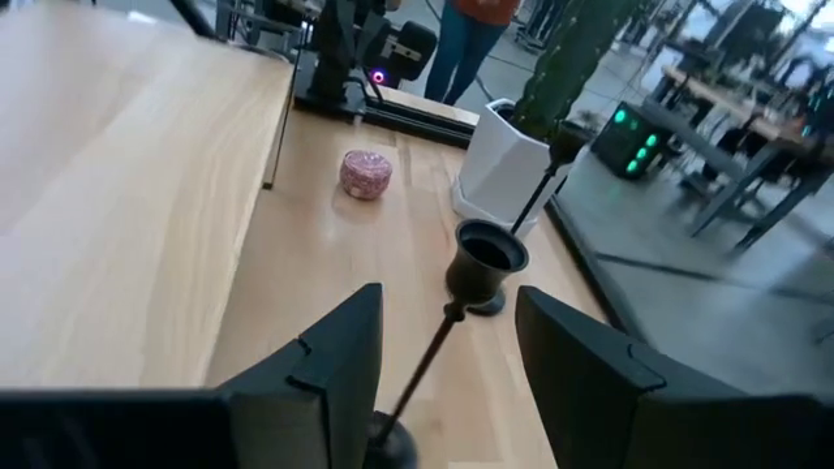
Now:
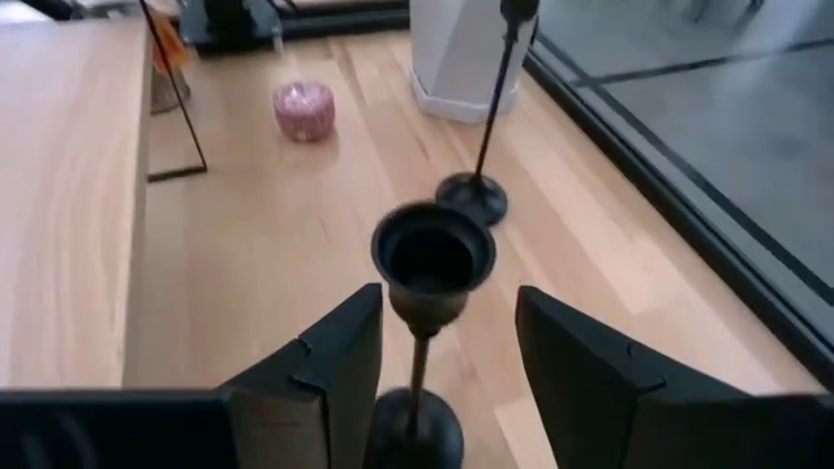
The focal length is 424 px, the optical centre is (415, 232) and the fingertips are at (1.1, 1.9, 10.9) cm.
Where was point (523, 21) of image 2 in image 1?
[563, 163]
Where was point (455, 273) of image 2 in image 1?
[498, 264]
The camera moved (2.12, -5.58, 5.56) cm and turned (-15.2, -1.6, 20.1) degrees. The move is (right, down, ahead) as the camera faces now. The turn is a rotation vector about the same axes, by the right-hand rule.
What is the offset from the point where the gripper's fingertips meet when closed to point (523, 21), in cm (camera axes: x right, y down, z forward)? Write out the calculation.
Match in image 1: (563, 163)
Lens distortion: small
Corrected for the turn = (563, 163) rotated by (15.2, 1.6, -20.1) degrees = (534, -16)
Shift in y = -16 - 21 = -37 px
Pixels from centre = -16 - 232 = -248 px
Depth = (focal length * move down - pixels from centre * move ahead) / shift = (424 * (-5.58) - (-248) * 5.56) / (-37) = (-2365.92 - (-1378.88)) / (-37) = -987.04 / (-37) = 26.7 cm
Right of the camera ~ 6.9 cm
Down from the camera ~ -13.4 cm
From the fingertips = (right, down, depth) - fingertips = (6.9, -13.4, 26.7) - (1.1, 1.9, 10.9) = (5.8, -15.3, 15.8) cm
Between the fingers? no
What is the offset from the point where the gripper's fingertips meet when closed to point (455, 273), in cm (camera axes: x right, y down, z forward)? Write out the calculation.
Match in image 1: (498, 264)
Lens distortion: small
Corrected for the turn = (498, 264) rotated by (15.2, 1.6, -20.1) degrees = (498, 119)
Shift in y = 119 - 273 = -154 px
Pixels from centre = 119 - 232 = -113 px
Depth = (focal length * move down - pixels from centre * move ahead) / shift = (424 * (-5.58) - (-113) * 5.56) / (-154) = (-2365.92 - (-628.28)) / (-154) = -1737.64 / (-154) = 11.3 cm
Right of the camera = (x - centre x) * depth / focal length = (455 - 415) * 11.3 / 424 = 1.1 cm
Down from the camera = (y - centre y) * depth / focal length = (273 - 232) * 11.3 / 424 = 1.1 cm
From the fingertips = (right, down, depth) - fingertips = (1.1, 1.1, 11.3) - (1.1, 1.9, 10.9) = (0.0, -0.8, 0.4) cm
Between the fingers? maybe
